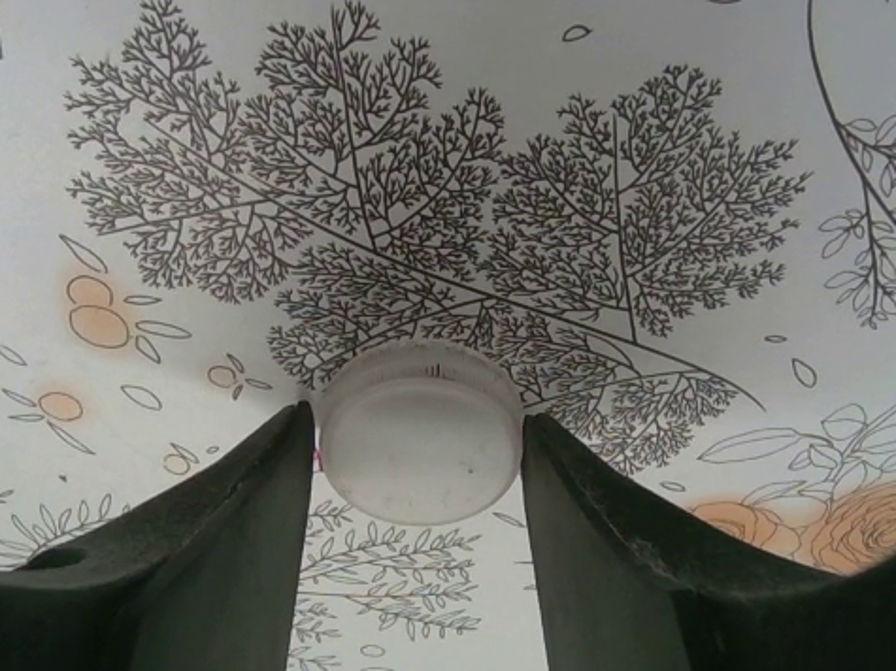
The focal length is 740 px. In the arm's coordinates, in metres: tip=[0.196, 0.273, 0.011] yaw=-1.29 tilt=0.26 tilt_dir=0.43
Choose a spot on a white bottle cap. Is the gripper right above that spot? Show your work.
White bottle cap: pixel (419, 432)
Spot straight below the gripper: (415, 424)
Gap right in the picture: about 0.001 m
Gap up in the picture: about 0.008 m
Picture right, in the arm's axes = (cos(yaw), sin(yaw)) = (cos(-1.29), sin(-1.29)) = (0.277, -0.961)
Picture up, in the arm's axes = (-sin(yaw), cos(yaw)) = (0.961, 0.277)
Move = gap right * picture right + gap up * picture up = 0.001 * (0.277, -0.961) + 0.008 * (0.961, 0.277) = (0.008, 0.001) m
Goal = tip + move = (0.196, 0.273) + (0.008, 0.001) = (0.204, 0.274) m
Length of the move = sqrt(0.008^2 + 0.001^2) = 0.008 m
Lined up (within 0.02 m)? 0.008 < 0.02, so yes
